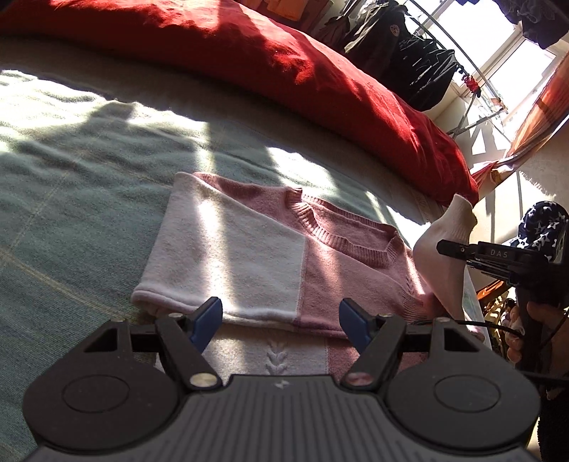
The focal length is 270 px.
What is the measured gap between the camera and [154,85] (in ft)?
1.23

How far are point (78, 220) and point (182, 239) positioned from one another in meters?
0.11

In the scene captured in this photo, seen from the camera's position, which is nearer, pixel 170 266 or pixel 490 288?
pixel 170 266

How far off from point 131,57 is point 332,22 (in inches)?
61.54

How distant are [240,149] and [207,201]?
0.15m

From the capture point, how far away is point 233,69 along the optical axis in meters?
0.44

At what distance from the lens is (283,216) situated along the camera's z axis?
1.088 feet

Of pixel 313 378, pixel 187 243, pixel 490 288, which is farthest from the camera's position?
pixel 490 288

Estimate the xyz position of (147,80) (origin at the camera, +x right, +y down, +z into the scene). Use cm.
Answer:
(-24.3, -28.9, 37.3)

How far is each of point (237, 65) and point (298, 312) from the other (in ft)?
1.51

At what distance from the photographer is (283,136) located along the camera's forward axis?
46.6 cm

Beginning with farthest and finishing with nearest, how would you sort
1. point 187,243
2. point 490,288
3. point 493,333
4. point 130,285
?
point 490,288 > point 493,333 > point 187,243 > point 130,285

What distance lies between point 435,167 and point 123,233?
2.589 feet

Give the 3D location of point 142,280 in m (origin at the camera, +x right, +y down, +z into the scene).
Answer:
(-0.108, 0.033, 0.184)

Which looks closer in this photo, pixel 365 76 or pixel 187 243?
pixel 187 243

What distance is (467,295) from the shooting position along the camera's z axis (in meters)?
0.53

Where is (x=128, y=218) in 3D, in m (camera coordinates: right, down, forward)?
(-0.148, -0.020, 0.227)

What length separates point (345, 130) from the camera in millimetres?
561

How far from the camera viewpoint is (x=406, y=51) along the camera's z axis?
1.45m

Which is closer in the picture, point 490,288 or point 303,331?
point 303,331

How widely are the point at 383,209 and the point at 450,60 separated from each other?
150.5 centimetres

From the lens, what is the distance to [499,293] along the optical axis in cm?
84.5

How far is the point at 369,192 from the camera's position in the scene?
0.51 metres
